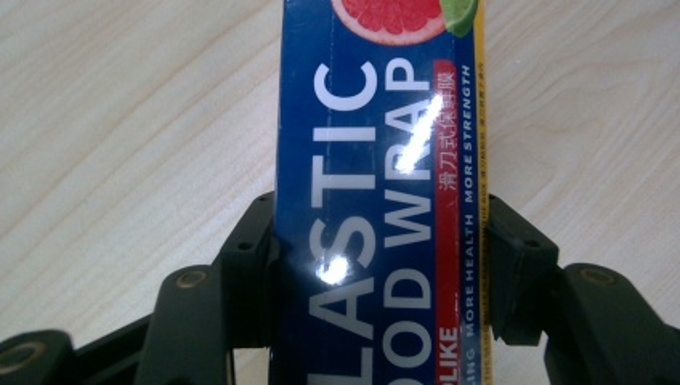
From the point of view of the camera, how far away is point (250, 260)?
7.0cm

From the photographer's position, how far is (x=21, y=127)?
134 mm

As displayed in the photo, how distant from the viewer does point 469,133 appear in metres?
0.08

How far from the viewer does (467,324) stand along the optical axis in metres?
0.07

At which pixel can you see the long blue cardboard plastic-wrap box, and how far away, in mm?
(377, 161), 78 mm

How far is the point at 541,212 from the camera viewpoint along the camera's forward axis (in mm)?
151

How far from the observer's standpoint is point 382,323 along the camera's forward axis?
0.242 ft

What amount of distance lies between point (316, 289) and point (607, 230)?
146mm

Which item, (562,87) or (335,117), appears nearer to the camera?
(335,117)

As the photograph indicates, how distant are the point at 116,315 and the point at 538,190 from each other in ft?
0.60

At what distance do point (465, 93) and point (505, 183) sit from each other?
85 millimetres

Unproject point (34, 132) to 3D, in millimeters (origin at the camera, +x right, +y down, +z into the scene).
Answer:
(-119, -24, 134)

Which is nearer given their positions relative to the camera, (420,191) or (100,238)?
(420,191)

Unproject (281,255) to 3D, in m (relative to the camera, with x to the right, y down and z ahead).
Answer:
(-0.013, 0.014, 0.079)

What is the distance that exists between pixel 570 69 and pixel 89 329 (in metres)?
0.23

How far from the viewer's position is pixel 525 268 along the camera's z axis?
0.228ft

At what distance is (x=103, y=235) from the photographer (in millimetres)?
137
